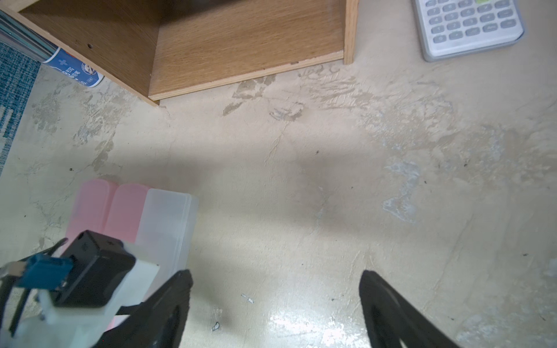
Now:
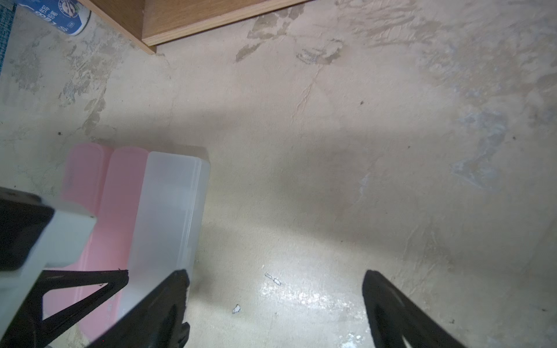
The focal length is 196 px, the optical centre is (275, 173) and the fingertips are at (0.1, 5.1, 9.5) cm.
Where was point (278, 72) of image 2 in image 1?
[255, 125]
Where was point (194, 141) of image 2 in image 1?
[186, 179]
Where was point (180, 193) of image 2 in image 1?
[173, 224]
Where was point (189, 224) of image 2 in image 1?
[179, 250]
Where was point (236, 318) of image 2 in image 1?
[216, 335]
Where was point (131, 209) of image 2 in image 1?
[130, 237]
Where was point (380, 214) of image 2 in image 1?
[331, 241]
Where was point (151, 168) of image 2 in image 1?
[150, 202]
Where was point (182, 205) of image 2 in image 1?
[174, 234]
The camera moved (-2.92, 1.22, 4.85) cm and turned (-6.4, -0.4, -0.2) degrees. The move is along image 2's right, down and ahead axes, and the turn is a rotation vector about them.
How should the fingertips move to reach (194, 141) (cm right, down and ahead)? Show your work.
In image 1: (186, 179)
Lens distortion: small, but non-square pixels can throw off triangulation
Depth by eye: about 24.2 cm
Right of the camera: about -10.0 cm
Down from the camera: about -3.6 cm
From the fingertips = (right, down, depth) - fingertips = (-10.0, -3.6, 24.2) - (0.1, 5.1, 9.5) = (-10.1, -8.7, 14.7) cm
Would closing now pinch that exact spot? no
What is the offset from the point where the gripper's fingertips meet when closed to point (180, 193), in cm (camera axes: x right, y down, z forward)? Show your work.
In image 1: (173, 224)
Lens distortion: small
With the camera's turn undone = (173, 224) rotated by (6.4, 0.4, 0.2) degrees = (177, 201)
Shift in y = 201 - 193 = 8 px, too small to triangulate
Depth by eye: about 21.9 cm
Right of the camera = (x - centre x) * depth / focal length = (180 - 275) * 21.9 / 196 = -10.6 cm
Down from the camera = (y - centre y) * depth / focal length = (193 - 173) * 21.9 / 196 = 2.2 cm
From the fingertips = (right, down, depth) - fingertips = (-10.6, 2.2, 21.9) - (0.1, 5.1, 9.5) = (-10.7, -2.9, 12.4) cm
Would closing now pinch that exact spot? no
